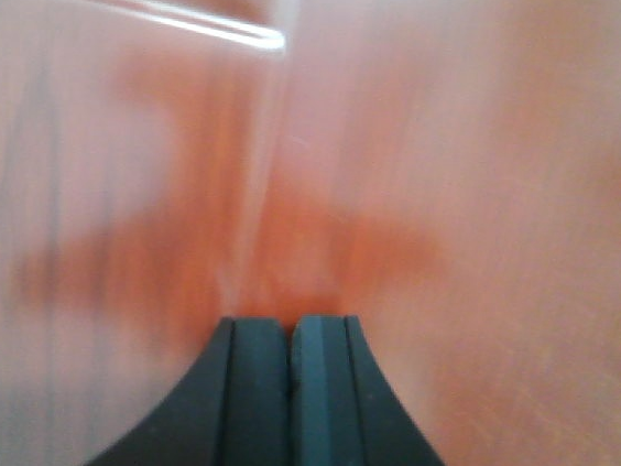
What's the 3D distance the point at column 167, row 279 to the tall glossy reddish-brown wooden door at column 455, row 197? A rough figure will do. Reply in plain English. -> That's roughly 7 centimetres.
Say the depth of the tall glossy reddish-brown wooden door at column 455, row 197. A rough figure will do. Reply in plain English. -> 13 centimetres.
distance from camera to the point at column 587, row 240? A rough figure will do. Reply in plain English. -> Roughly 13 centimetres.
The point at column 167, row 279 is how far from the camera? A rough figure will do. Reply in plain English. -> That's 12 centimetres.
